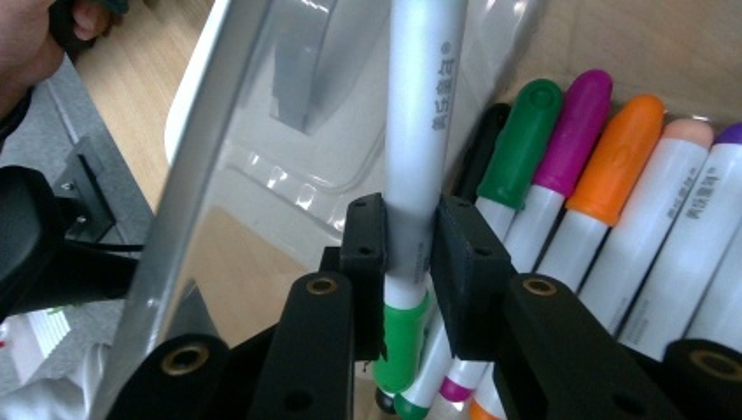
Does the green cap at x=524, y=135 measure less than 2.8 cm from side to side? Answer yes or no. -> yes
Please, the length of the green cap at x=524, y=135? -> 4.8 cm
